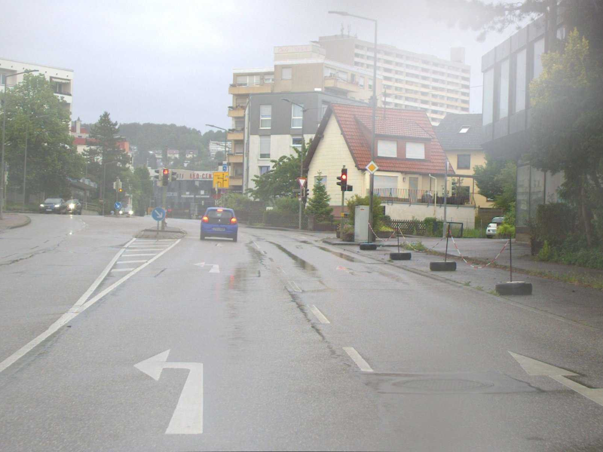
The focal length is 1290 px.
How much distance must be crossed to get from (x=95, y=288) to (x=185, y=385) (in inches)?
446

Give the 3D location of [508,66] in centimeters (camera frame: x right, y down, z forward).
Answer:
(764, -584, 4768)

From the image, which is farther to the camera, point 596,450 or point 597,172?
point 597,172

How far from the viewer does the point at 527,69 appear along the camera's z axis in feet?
148

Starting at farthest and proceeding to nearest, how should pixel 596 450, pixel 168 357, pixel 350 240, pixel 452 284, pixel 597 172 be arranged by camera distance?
pixel 350 240 → pixel 597 172 → pixel 452 284 → pixel 168 357 → pixel 596 450

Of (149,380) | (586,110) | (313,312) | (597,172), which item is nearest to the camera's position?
(149,380)

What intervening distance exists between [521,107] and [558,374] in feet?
113

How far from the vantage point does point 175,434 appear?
848 cm

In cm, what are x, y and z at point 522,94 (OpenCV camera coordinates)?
(771, -456, 4524)

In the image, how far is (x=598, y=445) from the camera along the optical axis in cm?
829

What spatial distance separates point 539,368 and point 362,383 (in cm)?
205

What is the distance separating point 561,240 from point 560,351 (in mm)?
22044

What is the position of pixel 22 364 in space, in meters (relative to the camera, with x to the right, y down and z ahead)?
(-2.62, 1.29, 12.10)

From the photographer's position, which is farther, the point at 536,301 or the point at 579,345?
the point at 536,301

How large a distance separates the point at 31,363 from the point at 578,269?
63.3 ft

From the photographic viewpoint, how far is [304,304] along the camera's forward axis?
19.6m

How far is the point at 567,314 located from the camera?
1812 cm

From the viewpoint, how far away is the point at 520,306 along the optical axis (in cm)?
1989

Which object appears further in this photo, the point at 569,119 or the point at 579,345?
the point at 569,119

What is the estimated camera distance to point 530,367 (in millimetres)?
12276

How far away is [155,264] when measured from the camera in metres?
30.0

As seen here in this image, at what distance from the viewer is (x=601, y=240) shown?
33841mm

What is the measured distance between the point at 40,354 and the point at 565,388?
507 centimetres
